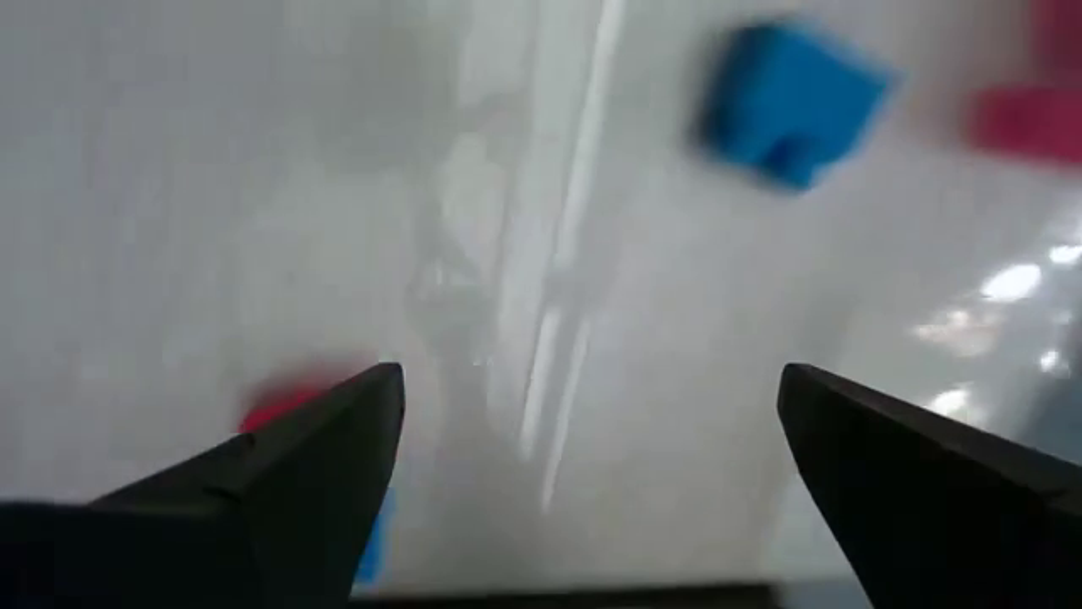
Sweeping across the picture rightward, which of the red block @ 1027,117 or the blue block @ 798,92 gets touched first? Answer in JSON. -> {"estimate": "the blue block"}
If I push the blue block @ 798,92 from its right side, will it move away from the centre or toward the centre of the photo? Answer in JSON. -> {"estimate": "toward the centre"}
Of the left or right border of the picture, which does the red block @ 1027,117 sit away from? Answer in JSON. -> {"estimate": "left"}
